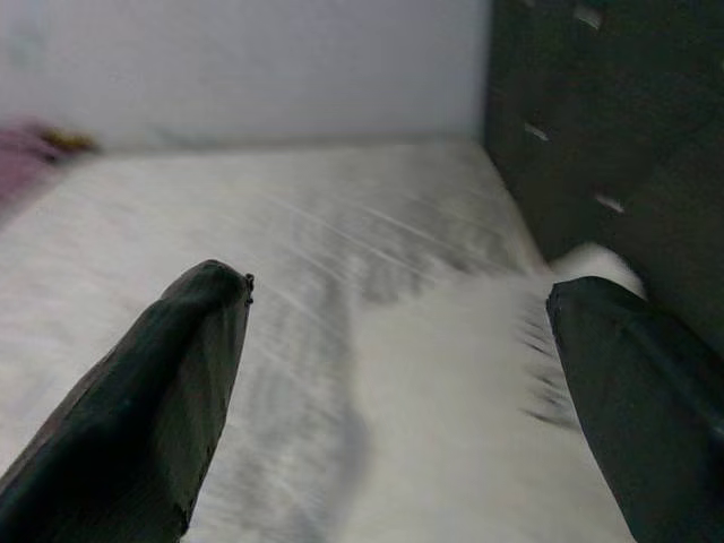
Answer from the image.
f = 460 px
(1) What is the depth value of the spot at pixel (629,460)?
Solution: ~7.7 centimeters
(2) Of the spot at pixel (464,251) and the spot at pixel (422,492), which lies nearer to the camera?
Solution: the spot at pixel (422,492)
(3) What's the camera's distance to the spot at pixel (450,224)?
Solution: ~85.8 centimeters
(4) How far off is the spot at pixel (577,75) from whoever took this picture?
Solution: ~59.3 centimeters
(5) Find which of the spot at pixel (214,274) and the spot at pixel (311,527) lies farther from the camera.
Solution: the spot at pixel (311,527)
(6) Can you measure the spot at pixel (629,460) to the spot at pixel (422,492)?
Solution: ~23.8 centimeters
